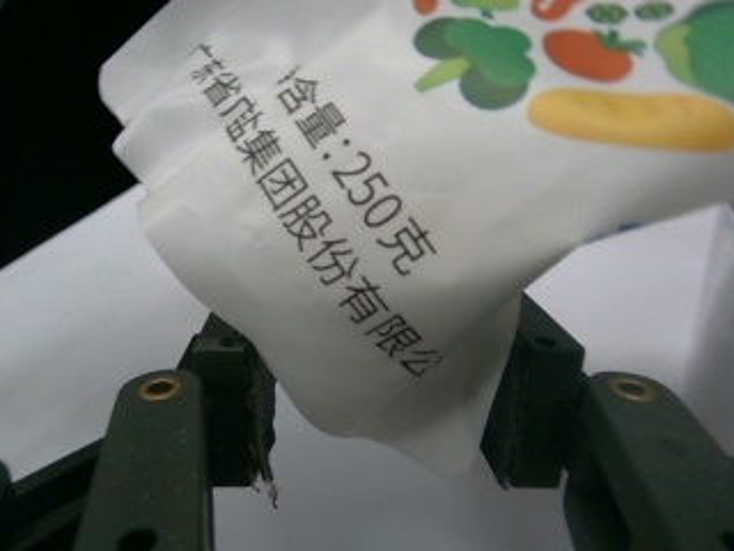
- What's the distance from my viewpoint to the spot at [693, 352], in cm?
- roughly 16.9 centimetres
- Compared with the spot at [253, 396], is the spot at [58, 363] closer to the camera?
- nope
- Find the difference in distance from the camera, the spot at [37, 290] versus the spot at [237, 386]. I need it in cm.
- roughly 22.4 centimetres
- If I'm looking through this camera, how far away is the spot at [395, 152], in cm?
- roughly 6.4 centimetres
